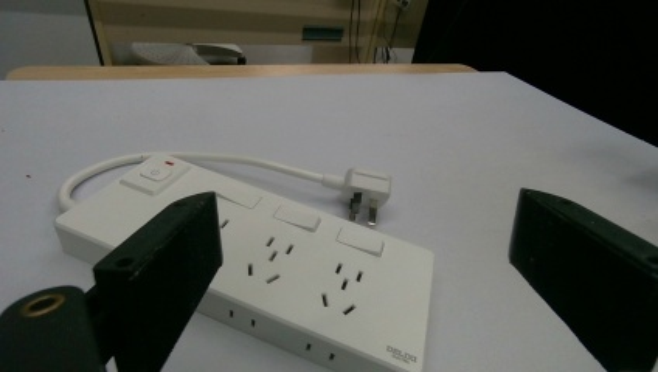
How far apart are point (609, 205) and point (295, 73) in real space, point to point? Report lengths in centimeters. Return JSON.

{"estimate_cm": 45}

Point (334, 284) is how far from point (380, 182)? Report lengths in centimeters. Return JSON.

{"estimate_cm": 10}

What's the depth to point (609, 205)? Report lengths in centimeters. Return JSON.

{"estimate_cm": 35}

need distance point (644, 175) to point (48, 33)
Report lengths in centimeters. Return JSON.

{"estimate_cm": 159}

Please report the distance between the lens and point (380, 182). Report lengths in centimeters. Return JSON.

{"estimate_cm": 26}

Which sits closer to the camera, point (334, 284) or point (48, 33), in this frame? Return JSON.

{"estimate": "point (334, 284)"}

